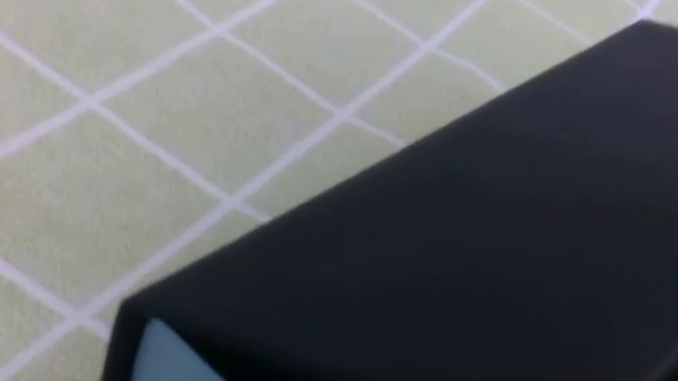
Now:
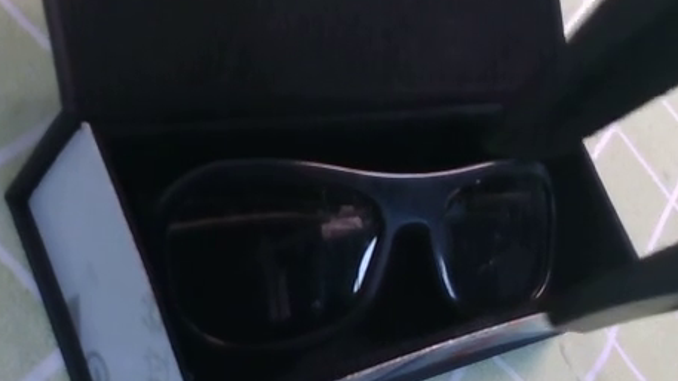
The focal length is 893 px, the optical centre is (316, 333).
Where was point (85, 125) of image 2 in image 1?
moved
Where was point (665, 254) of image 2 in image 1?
out of view
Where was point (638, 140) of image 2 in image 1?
out of view
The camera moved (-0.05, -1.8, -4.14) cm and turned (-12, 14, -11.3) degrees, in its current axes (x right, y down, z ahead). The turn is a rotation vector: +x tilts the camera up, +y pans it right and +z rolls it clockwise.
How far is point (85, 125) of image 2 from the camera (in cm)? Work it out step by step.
Same point in image 1: it moved, so can't triangulate
Depth by eye ≈ 16.6 cm
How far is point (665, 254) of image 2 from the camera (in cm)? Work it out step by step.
Same point in image 1: out of view, so can't triangulate
Depth by eye ≈ 15.9 cm
